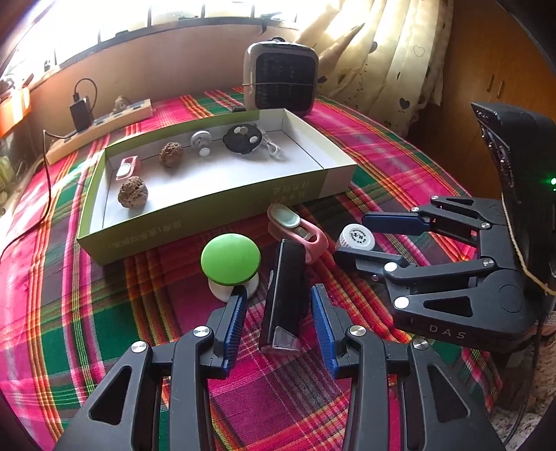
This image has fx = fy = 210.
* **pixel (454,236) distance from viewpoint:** 4.8 in.
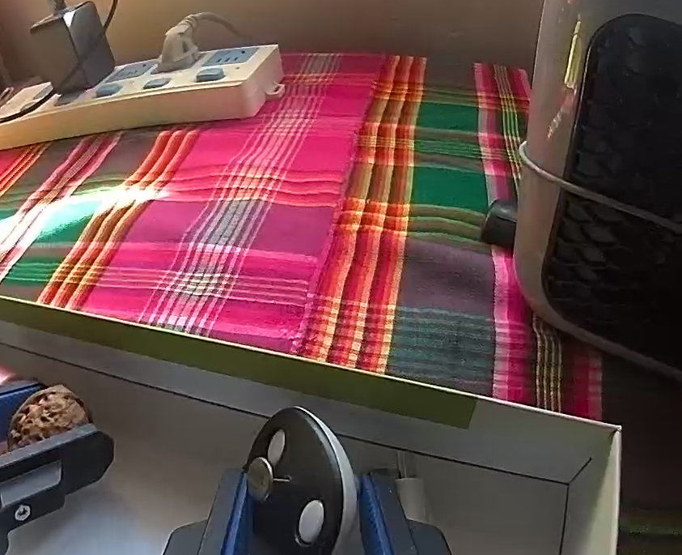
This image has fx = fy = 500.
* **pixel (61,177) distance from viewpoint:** 11.2 in.
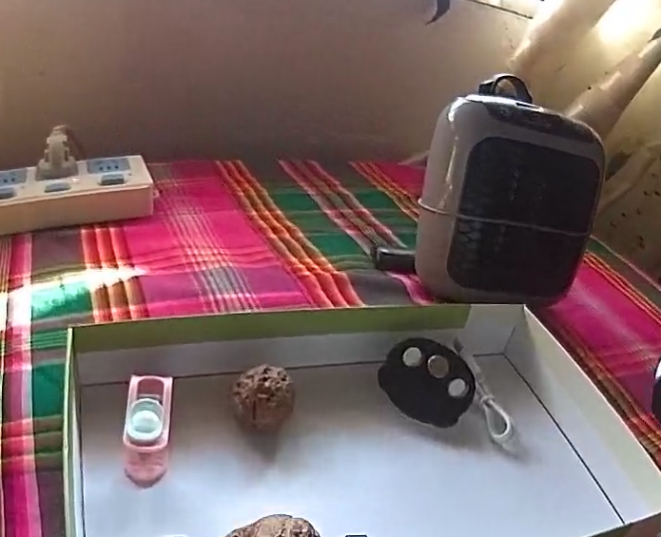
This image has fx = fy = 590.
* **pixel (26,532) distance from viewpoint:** 7.2 in.
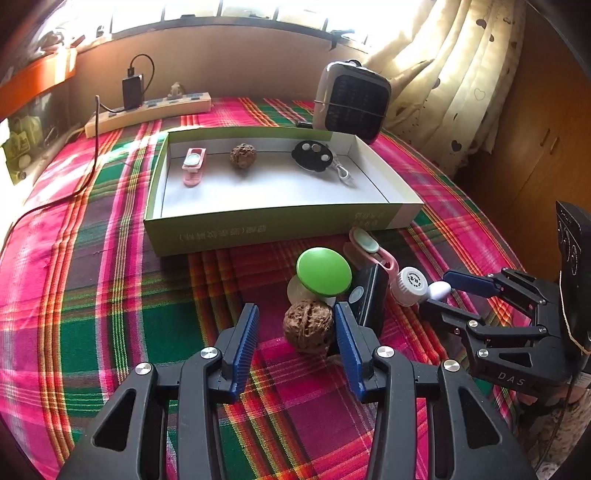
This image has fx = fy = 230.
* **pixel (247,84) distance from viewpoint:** 17.9 in.
